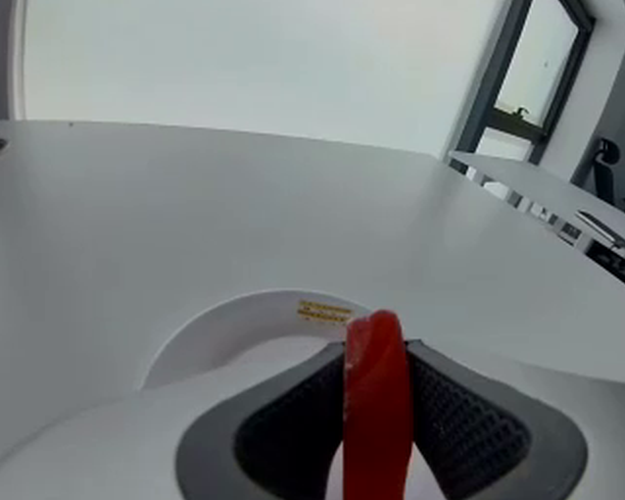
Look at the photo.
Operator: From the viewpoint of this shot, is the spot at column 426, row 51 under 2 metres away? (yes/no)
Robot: yes
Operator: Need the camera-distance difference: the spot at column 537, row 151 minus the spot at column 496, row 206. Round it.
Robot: around 1.07 metres
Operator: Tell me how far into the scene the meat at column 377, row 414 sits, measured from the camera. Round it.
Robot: around 0.09 metres
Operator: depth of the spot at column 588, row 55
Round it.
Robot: around 1.06 metres
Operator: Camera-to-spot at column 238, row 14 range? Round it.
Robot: around 0.61 metres
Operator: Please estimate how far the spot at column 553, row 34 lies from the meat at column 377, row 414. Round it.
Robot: around 1.93 metres
